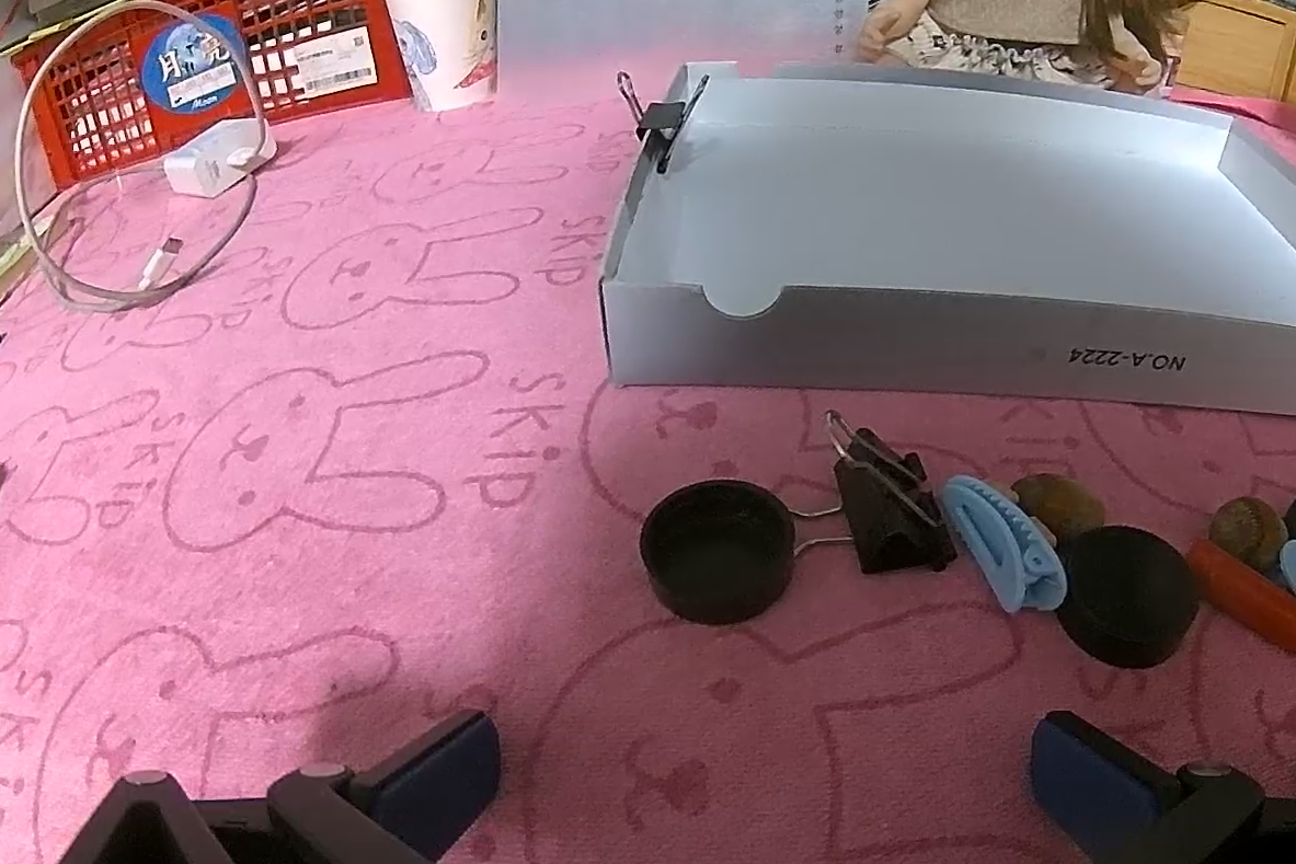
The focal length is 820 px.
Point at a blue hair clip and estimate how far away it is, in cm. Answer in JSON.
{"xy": [1020, 563], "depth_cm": 16.9}
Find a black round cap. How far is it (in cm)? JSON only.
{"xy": [721, 543], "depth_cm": 18.1}
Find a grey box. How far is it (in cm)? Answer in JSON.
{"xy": [837, 227], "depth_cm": 29.3}
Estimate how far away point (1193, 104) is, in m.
0.47
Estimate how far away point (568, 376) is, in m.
0.23
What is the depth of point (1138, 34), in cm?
39.6
